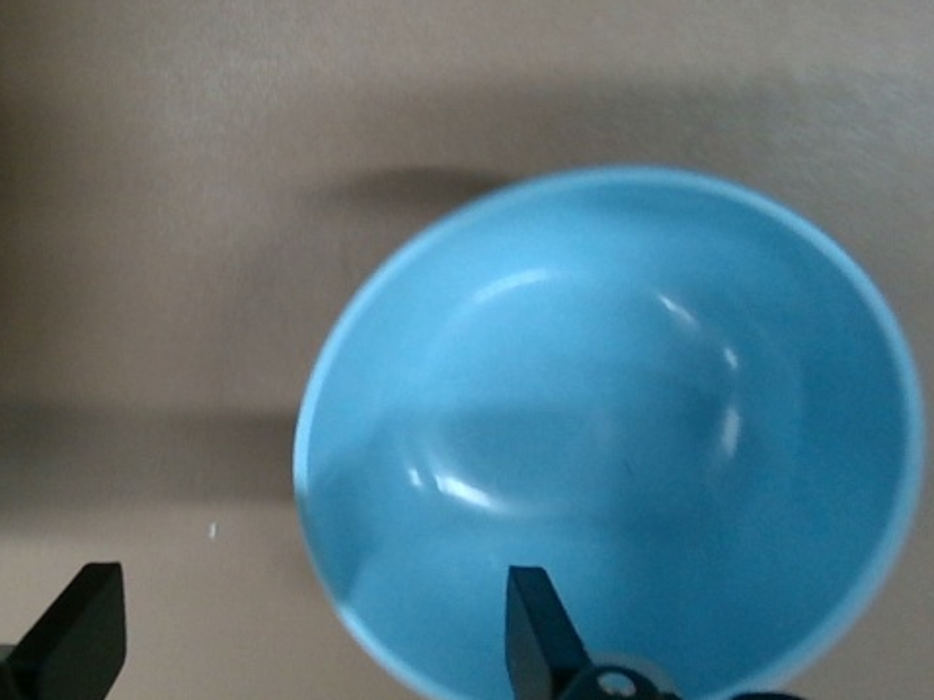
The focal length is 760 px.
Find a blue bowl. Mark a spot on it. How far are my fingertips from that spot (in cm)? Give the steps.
Where the fingertips would meet: at (313, 619), depth: about 16.4 cm
Blue bowl: at (619, 443), depth: about 20.6 cm
Forward = object depth - fingertip depth = 20.6 - 16.4 = 4.2 cm
Right of the fingertips: about 8.1 cm
Down from the fingertips: about -3.2 cm
Total distance = sqrt(forward^2 + right^2 + down^2) = sqrt(4.2^2 + 8.1^2 + (-3.2)^2) = 9.7 cm
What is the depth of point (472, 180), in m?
0.20
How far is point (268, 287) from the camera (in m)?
0.21
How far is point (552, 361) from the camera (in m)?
0.20
